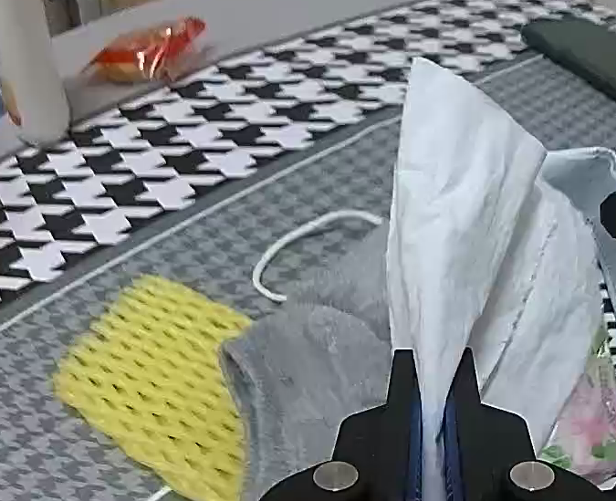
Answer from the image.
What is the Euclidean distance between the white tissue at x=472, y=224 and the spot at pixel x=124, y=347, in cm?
12.9 centimeters

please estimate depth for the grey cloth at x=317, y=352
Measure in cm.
16.0 centimeters

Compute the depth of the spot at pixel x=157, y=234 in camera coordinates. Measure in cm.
25.1 centimeters

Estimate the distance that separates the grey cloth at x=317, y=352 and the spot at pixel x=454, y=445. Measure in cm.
7.8 centimeters

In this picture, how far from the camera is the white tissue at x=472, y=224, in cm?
11.4 centimeters

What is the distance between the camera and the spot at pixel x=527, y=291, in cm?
13.4 centimeters

